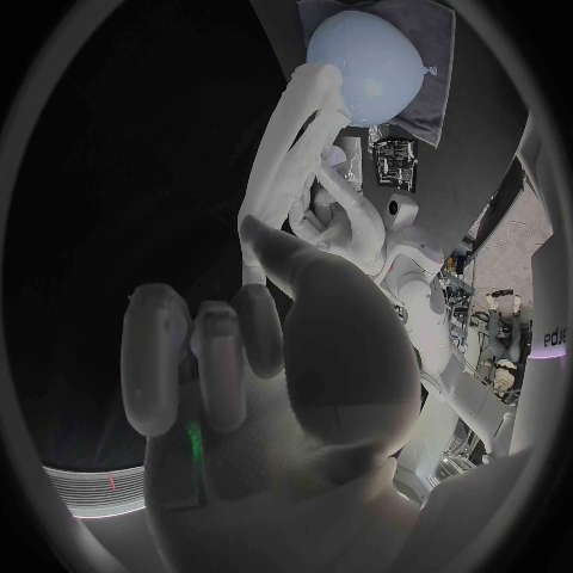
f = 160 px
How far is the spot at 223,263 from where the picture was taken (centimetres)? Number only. 67.8
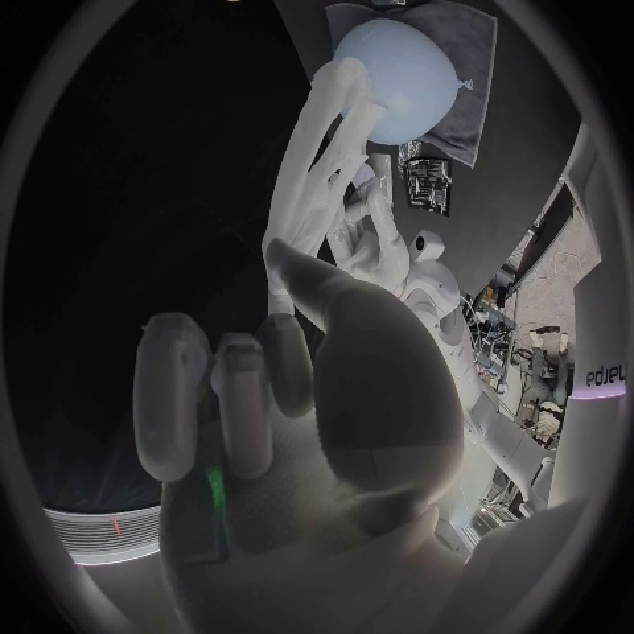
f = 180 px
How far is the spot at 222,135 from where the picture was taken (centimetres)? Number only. 38.6
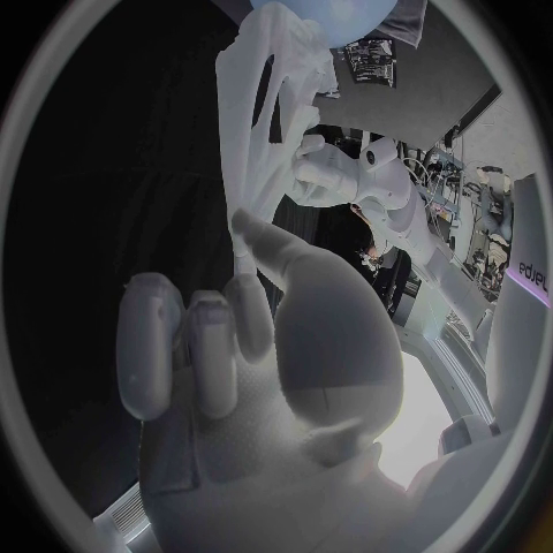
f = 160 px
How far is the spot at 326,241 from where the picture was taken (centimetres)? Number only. 264.9
